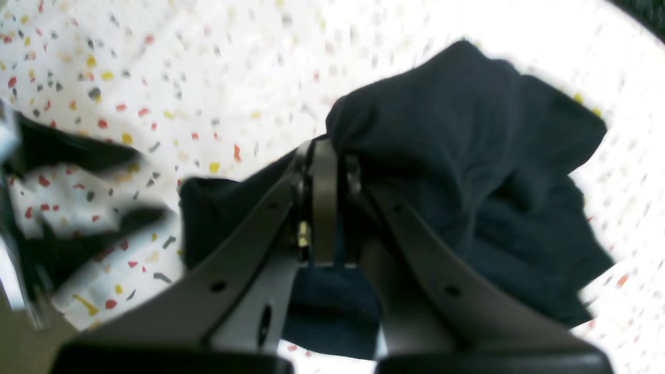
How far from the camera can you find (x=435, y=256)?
0.217 ft

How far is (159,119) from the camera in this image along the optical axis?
30.5cm

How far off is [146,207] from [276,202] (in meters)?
0.270

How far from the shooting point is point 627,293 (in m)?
0.297

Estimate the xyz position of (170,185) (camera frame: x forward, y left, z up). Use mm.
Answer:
(296, 169, 2)

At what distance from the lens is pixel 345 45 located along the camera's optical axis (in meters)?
0.322

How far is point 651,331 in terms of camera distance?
293 mm

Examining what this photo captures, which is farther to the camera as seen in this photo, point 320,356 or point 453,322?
point 320,356

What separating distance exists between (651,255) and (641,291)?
4.0 cm

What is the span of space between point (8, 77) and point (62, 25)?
0.267ft

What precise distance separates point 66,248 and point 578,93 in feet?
1.884

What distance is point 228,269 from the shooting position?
0.208 feet

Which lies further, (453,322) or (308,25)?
(308,25)

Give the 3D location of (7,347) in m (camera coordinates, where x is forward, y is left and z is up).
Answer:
(0.266, 0.314, -0.154)

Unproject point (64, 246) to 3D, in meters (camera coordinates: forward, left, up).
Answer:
(0.283, 0.270, -0.059)

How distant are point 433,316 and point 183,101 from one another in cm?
33.4

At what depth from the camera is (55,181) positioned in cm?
29.2

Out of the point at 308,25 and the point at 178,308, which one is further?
the point at 308,25

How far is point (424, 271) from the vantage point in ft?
0.202

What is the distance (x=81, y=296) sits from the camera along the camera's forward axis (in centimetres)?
27.5

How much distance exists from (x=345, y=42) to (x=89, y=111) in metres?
0.289
